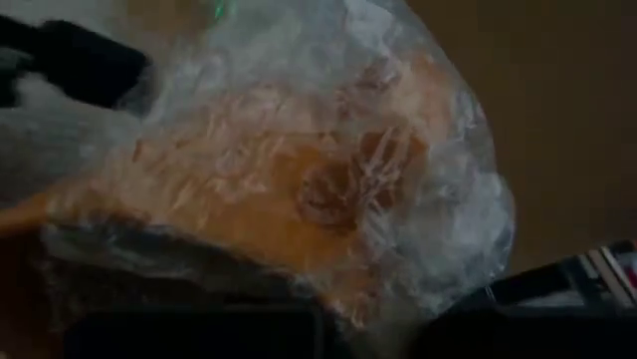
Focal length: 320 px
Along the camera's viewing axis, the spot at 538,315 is 0.034 m out.
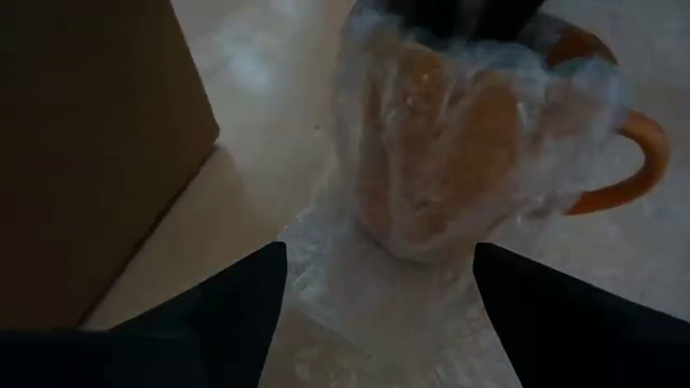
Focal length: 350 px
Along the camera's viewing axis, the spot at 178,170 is 0.215 m out.
